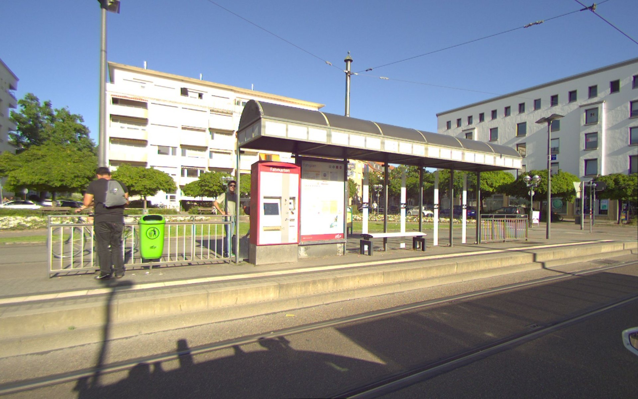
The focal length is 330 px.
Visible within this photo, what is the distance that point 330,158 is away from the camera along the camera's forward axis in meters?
7.53

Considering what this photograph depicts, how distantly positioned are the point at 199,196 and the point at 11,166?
2331cm

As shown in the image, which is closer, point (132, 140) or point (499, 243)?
point (499, 243)

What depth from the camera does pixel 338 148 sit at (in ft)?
25.7

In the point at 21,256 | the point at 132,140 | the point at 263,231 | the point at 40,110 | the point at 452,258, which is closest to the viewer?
the point at 263,231

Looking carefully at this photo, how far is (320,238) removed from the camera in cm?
748

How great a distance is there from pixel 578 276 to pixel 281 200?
6557mm

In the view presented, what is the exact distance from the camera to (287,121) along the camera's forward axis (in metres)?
5.63

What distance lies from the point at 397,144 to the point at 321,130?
1.88 metres

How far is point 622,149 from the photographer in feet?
125

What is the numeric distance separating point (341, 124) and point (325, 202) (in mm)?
1936

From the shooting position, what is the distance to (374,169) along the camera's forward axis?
7150 centimetres

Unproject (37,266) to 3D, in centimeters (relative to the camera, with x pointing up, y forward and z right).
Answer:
(-112, 593, -515)

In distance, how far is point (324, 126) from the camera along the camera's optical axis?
601cm

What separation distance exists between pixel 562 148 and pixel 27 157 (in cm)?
5813

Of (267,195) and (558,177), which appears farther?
(558,177)

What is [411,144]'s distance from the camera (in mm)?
7177

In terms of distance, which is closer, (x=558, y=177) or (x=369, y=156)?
(x=369, y=156)

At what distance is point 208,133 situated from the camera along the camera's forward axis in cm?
4919

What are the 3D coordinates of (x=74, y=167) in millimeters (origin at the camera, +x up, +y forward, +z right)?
(2777, 27066, -20421)

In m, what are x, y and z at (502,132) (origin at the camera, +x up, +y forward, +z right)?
(10.19, 50.23, 27.88)

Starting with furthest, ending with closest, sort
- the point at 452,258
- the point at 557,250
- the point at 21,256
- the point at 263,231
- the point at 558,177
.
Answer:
the point at 558,177
the point at 557,250
the point at 21,256
the point at 452,258
the point at 263,231

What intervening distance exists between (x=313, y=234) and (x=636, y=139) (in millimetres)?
52896
